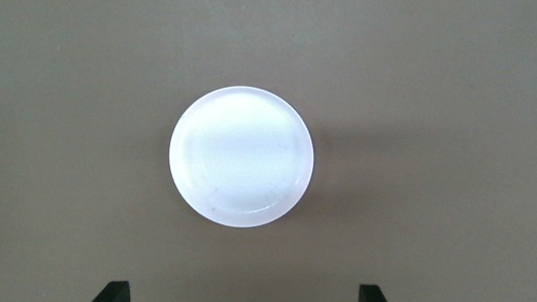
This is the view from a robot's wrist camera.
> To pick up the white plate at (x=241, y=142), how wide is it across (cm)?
About 18.6 centimeters.
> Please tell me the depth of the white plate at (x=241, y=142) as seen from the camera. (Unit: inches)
It's 20.2 inches away.
